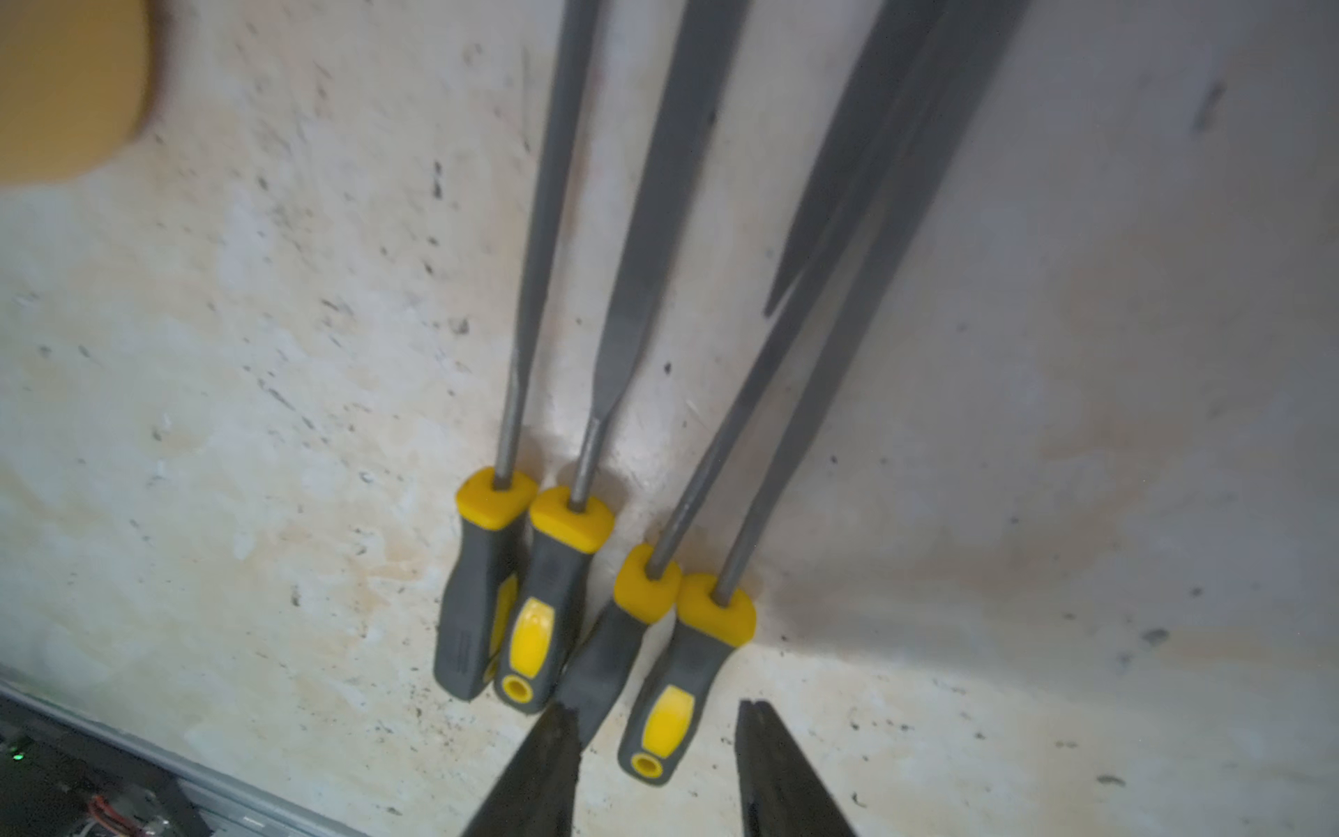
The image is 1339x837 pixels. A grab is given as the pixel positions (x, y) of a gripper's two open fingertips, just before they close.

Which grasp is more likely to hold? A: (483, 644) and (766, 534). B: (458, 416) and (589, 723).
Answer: B

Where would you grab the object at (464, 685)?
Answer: [[434, 520], [778, 685]]

